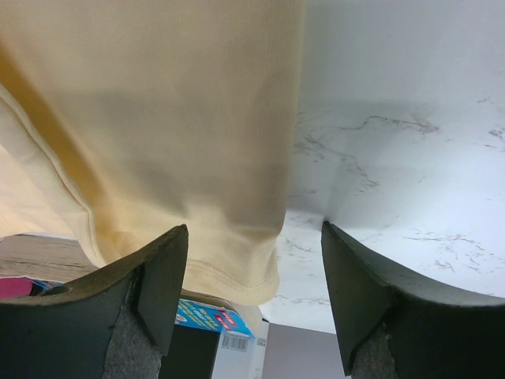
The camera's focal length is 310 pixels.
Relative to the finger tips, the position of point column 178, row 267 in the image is lower.
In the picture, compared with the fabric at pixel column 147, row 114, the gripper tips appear lower.
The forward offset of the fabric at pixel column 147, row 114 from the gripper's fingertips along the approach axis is 0.9 cm.
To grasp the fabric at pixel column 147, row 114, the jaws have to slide left.
